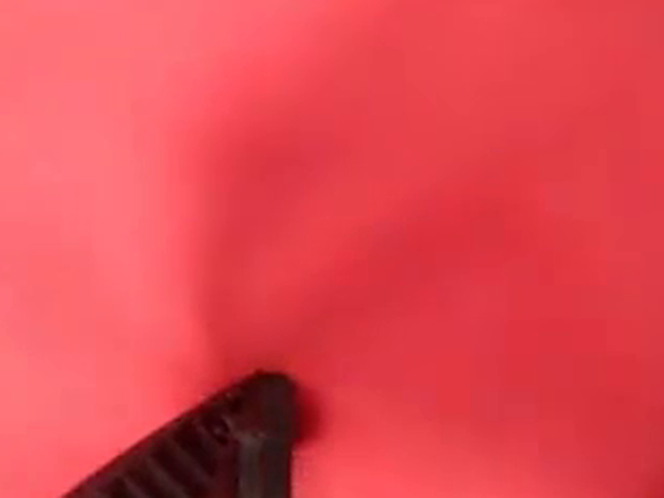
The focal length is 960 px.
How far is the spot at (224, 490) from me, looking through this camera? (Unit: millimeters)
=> Roughly 113mm.
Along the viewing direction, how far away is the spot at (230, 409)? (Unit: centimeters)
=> Roughly 12.3cm from the viewpoint.
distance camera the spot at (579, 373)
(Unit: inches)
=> Approximately 4.8in.
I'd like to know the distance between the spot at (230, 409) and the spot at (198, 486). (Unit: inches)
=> Close to 0.6in.
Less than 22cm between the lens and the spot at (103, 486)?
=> yes
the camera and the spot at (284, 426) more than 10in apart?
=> no
